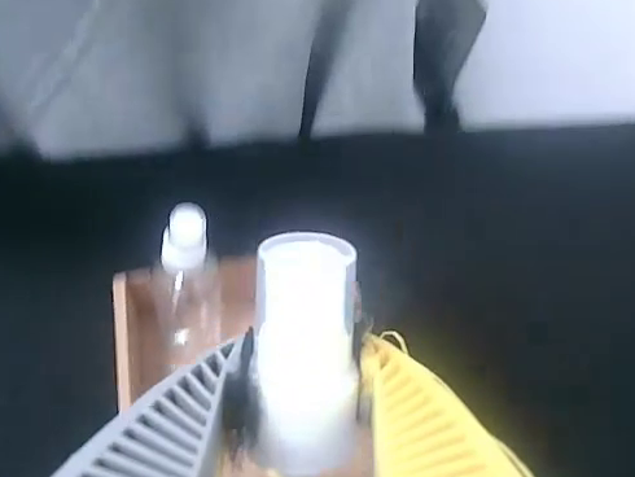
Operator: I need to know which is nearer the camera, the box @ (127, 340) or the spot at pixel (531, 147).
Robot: The box @ (127, 340) is closest.
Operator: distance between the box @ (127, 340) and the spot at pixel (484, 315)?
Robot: Straight line: 0.269 m.
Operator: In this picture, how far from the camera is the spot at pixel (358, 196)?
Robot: Roughly 0.519 m from the viewpoint.
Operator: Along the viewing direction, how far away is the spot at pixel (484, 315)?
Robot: 0.464 m or so.
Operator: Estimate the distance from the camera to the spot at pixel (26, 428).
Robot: Looks like 0.383 m.
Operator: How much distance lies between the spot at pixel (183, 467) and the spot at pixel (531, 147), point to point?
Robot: roughly 0.551 m
